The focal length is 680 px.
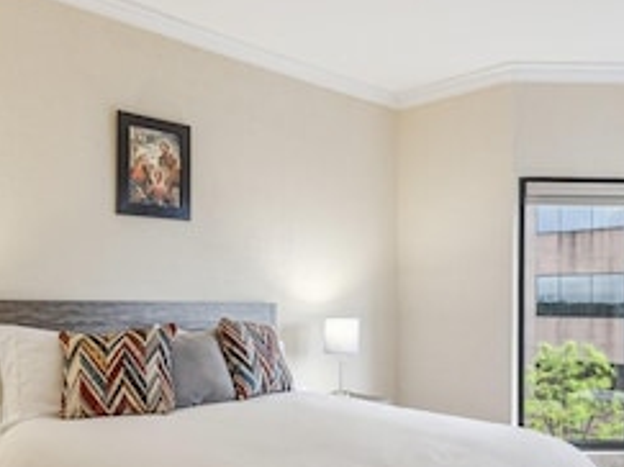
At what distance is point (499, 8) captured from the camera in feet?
12.0

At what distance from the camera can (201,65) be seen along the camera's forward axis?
13.2ft

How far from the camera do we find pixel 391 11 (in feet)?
12.2

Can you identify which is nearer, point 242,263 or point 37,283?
point 37,283

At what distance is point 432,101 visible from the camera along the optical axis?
495cm

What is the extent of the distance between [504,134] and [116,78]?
240 centimetres

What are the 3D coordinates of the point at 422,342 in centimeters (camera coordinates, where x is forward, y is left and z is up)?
(484, -81, -81)

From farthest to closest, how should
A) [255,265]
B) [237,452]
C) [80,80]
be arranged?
[255,265] > [80,80] > [237,452]

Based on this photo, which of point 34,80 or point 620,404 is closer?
point 34,80

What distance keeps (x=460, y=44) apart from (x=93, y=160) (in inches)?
86.1

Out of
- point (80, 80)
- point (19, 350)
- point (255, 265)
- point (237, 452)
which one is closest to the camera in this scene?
point (237, 452)

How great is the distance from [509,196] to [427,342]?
3.88 ft

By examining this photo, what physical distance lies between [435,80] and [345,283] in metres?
1.52

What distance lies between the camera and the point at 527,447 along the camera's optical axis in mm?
2222

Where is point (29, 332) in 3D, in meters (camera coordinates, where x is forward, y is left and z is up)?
(3.01, 1.19, -0.44)

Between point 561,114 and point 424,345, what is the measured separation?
71.3 inches

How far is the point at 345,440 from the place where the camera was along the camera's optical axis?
90.5 inches

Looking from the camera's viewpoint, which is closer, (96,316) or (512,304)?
(96,316)

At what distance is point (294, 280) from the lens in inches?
172

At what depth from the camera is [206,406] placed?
9.85 feet

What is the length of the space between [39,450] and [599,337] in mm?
3462

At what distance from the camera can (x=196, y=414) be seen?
2.80 meters

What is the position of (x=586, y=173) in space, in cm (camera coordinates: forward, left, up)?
(440, -181, 37)
